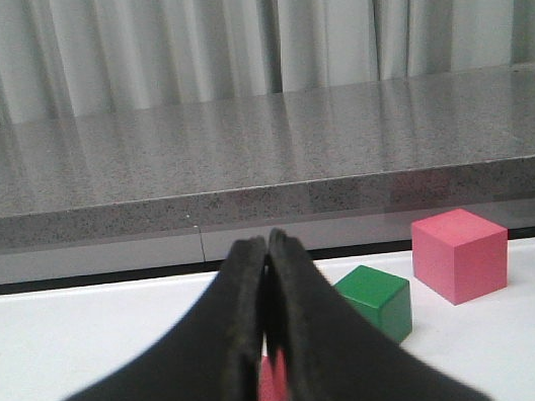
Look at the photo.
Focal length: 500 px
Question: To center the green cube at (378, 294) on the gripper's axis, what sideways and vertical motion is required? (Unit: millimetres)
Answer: right: 95 millimetres, then down: 172 millimetres

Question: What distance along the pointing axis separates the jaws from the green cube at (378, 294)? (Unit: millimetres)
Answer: about 240 millimetres

